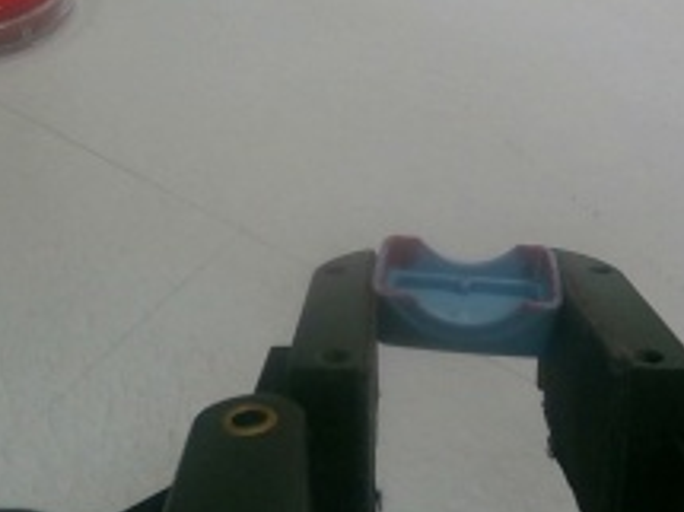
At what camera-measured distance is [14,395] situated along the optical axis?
0.157 meters

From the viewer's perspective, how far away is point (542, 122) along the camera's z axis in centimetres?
24.2

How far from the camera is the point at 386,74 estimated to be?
0.256 metres

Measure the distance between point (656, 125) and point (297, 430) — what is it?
0.226 meters

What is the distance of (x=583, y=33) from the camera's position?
28.9 cm

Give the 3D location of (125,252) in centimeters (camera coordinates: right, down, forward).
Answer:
(-5.6, -0.1, 18.8)

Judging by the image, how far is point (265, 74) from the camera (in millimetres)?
250

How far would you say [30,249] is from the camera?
187mm

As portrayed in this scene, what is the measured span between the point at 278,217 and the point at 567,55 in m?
0.150

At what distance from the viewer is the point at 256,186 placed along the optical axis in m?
0.209

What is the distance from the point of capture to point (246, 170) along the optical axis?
213mm

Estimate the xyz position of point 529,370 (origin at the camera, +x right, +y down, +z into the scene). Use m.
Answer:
(0.047, 0.029, 0.169)

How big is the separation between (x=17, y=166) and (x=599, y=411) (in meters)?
0.187

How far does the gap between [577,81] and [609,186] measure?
61 millimetres

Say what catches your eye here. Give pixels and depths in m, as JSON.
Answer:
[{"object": "shallow blue cap", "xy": [469, 300], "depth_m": 0.082}, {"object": "bench", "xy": [679, 128], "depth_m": 0.246}]

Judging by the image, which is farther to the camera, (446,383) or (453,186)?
(453,186)

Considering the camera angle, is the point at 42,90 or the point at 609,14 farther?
the point at 609,14

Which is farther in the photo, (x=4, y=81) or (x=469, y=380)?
(x=4, y=81)
